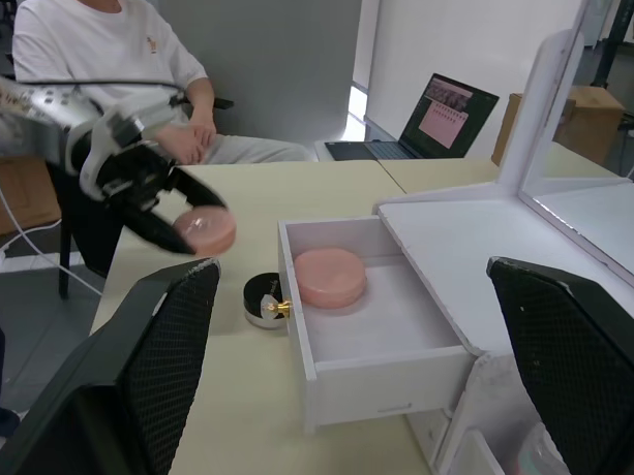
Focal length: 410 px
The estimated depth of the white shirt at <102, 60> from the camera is 0.98 m.
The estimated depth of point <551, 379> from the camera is 0.08 m.
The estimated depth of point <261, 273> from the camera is 0.43 m.
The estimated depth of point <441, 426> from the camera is 0.24 m.
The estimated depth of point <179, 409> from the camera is 0.08 m.
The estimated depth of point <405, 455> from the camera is 0.28 m.
